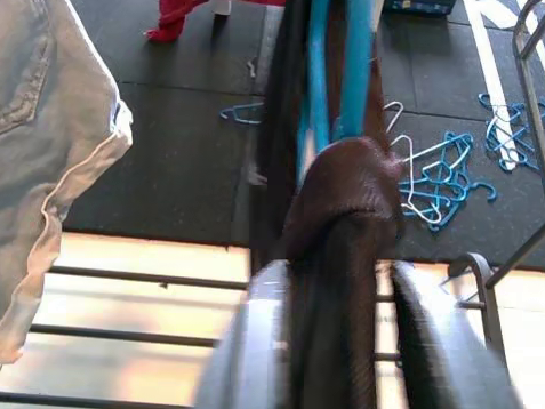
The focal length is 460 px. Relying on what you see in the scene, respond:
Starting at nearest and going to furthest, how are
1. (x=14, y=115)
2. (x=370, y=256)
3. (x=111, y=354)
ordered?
(x=370, y=256) → (x=14, y=115) → (x=111, y=354)

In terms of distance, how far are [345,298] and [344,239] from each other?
0.039 feet

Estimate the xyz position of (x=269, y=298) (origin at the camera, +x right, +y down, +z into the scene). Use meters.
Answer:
(-0.001, 0.018, 0.088)

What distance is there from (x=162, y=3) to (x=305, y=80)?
1.17 metres

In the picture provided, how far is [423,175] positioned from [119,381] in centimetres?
77.3

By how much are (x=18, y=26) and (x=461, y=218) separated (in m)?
0.93

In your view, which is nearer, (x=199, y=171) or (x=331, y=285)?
(x=331, y=285)

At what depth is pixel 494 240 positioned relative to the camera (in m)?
0.99

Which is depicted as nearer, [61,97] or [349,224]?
[349,224]

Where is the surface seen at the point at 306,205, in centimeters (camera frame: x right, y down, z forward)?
(0.8, 0.0, 10.1)

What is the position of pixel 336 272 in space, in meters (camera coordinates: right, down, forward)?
(0.013, 0.013, 0.090)

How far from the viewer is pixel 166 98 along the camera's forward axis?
3.866 ft

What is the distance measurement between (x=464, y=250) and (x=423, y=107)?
42.0 centimetres

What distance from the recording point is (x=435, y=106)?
1.20 meters

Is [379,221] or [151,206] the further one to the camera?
[151,206]

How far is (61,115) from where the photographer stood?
1.153 feet

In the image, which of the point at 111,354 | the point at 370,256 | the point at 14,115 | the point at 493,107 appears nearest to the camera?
the point at 370,256

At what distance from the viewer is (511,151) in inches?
44.54

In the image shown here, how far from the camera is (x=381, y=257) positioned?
93 mm

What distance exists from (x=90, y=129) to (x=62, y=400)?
603mm

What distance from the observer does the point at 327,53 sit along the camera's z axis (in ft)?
0.59

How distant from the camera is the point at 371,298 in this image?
8.6 centimetres

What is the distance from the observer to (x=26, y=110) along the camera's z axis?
0.33 metres
